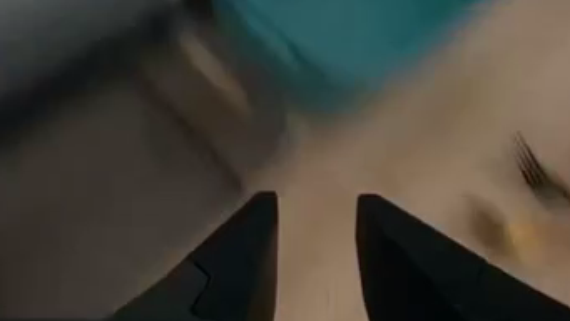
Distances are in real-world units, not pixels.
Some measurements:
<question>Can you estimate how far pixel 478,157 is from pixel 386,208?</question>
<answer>29.0cm</answer>
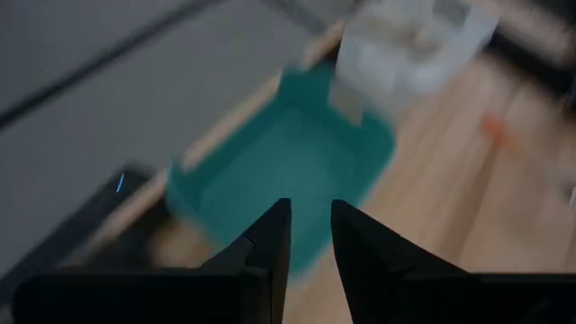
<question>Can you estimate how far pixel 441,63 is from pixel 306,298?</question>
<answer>32.6cm</answer>
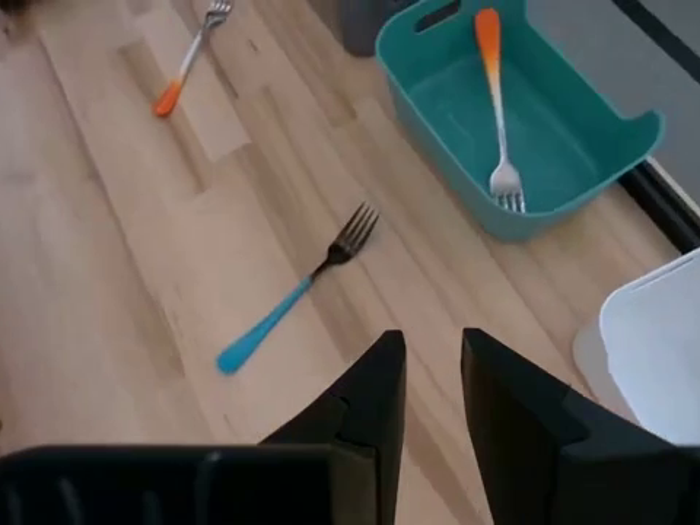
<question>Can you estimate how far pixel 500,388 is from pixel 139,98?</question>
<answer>49.1cm</answer>
